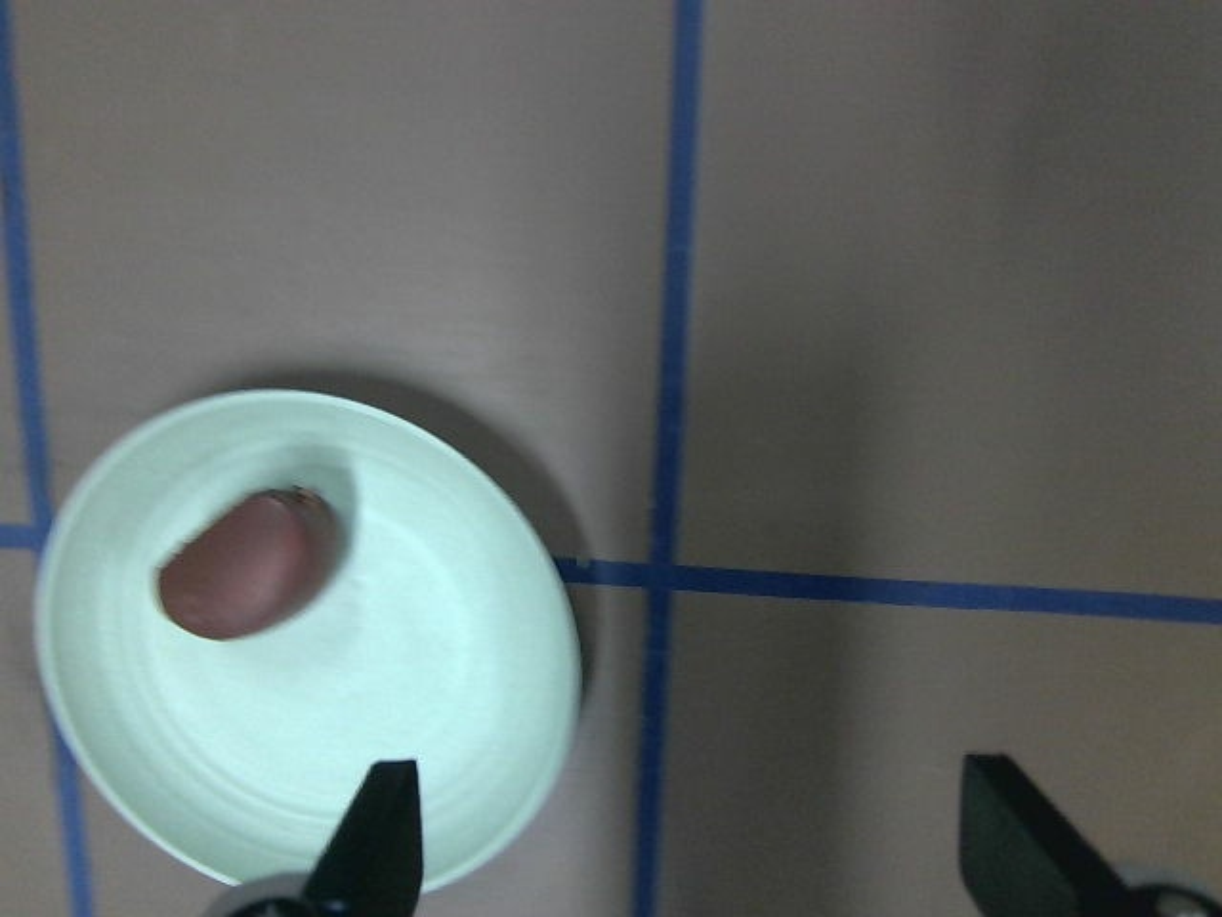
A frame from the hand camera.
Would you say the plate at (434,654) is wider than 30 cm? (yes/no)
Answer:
No
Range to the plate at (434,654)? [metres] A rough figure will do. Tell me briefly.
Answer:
Measured from the camera, the plate at (434,654) is 0.35 m away.
